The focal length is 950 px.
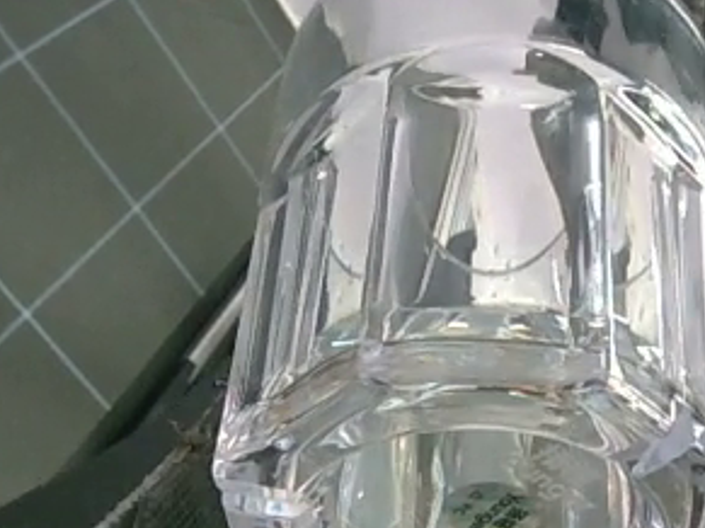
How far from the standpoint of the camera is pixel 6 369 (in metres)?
0.521

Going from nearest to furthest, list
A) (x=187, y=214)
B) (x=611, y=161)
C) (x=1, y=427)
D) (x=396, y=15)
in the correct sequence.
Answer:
(x=611, y=161) < (x=396, y=15) < (x=1, y=427) < (x=187, y=214)

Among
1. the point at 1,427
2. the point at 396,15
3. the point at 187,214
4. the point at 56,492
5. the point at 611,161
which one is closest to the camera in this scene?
the point at 56,492

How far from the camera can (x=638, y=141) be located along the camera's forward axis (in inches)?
4.80

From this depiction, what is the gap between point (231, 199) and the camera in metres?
0.680

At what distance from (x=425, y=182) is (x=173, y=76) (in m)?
0.574

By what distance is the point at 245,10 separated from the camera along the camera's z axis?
0.742 metres

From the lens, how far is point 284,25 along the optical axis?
0.772 m

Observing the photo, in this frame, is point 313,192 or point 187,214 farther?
point 187,214

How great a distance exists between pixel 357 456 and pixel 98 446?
0.467 meters

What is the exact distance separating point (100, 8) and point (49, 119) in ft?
0.309

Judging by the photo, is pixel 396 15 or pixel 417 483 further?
pixel 396 15

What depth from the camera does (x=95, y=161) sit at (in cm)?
59.8

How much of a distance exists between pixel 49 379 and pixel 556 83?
1.512 ft

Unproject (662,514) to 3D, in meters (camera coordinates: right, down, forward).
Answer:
(0.038, 0.031, 0.112)

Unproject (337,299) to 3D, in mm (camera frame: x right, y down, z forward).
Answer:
(-1, 4, 112)

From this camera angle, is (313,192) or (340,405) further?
(313,192)

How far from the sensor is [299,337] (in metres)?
0.111

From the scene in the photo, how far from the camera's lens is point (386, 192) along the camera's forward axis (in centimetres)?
12.0

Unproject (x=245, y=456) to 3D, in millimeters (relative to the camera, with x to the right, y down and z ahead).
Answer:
(-12, 21, 110)

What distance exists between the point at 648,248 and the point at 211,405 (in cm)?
5.6

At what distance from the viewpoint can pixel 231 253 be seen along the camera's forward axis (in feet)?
2.189

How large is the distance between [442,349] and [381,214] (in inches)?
0.89
